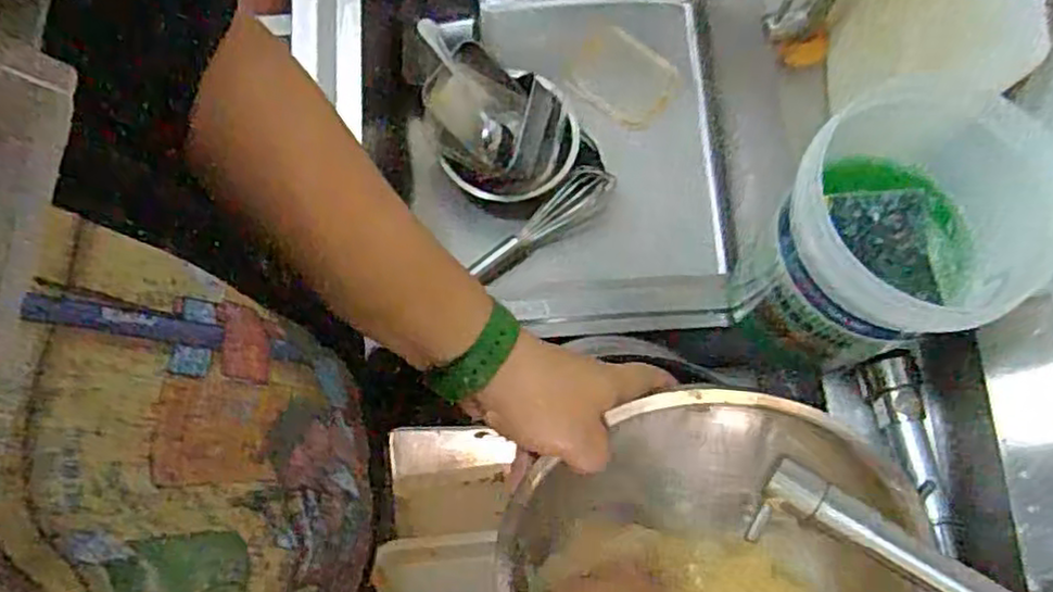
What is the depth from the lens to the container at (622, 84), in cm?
100.3
